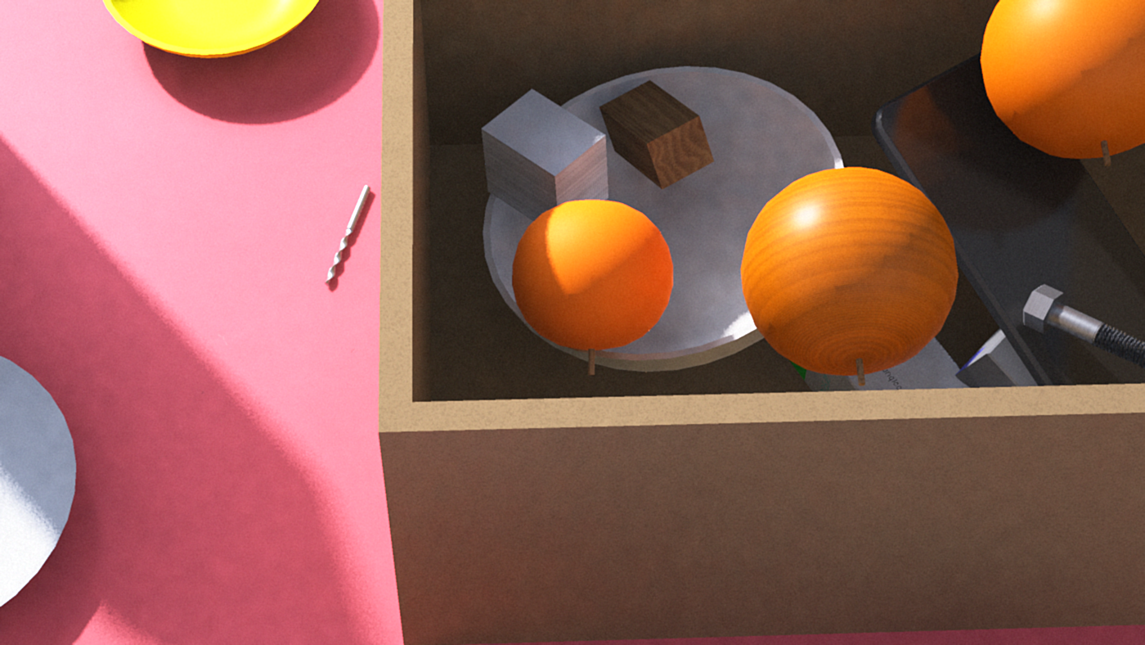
the phone located at (x=1019, y=223) depth from viewpoint ... 89.8 centimetres
the block located at (x=543, y=156) distance from viewpoint ... 88.8 centimetres
pixel (x=375, y=504) z-depth ... 91.5 centimetres
est. distance the phone located at (x=1019, y=223) to the block located at (x=543, y=156) ... 19.6 centimetres
